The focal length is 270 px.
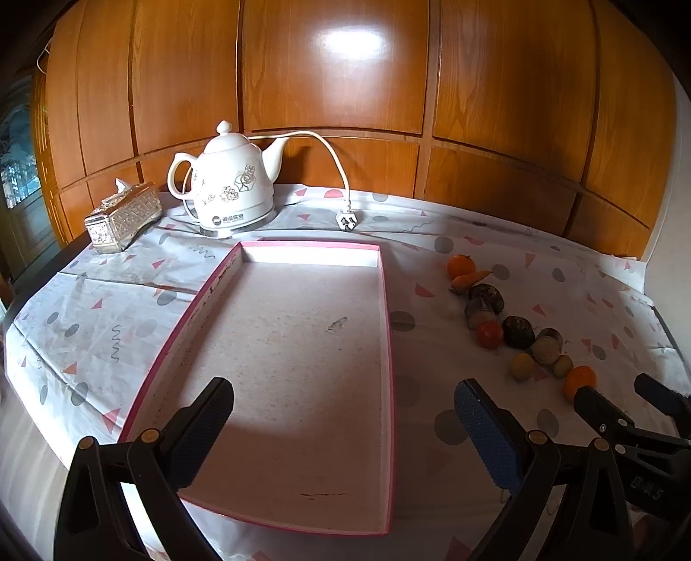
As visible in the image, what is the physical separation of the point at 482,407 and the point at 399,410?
0.385ft

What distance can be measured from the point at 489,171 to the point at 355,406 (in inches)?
19.64

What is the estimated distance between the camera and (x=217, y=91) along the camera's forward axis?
1.277 ft

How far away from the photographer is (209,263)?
0.332 meters

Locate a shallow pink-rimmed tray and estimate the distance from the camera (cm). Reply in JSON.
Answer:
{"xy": [317, 374], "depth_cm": 20.8}

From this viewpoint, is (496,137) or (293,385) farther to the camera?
(496,137)

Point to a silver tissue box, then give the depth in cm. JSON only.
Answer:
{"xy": [123, 215], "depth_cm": 37.8}

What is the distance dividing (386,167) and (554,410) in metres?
0.480

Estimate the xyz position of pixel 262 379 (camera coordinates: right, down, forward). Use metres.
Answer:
(-0.065, 0.064, 0.201)

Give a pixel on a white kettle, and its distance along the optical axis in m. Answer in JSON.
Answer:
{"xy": [233, 185], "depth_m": 0.361}

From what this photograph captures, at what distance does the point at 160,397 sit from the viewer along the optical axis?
0.560 feet

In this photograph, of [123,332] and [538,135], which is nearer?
[123,332]

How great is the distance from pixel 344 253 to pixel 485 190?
35.5cm

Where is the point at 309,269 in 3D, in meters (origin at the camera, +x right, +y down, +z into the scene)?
(-0.040, -0.038, 0.322)

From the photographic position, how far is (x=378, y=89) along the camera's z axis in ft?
1.205

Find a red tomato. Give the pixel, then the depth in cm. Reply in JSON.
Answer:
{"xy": [489, 335], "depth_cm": 23.3}

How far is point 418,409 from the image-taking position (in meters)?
0.187

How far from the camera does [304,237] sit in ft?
1.219

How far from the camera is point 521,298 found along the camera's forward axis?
312 millimetres

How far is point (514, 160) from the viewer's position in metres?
0.394

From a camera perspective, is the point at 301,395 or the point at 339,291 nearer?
the point at 301,395
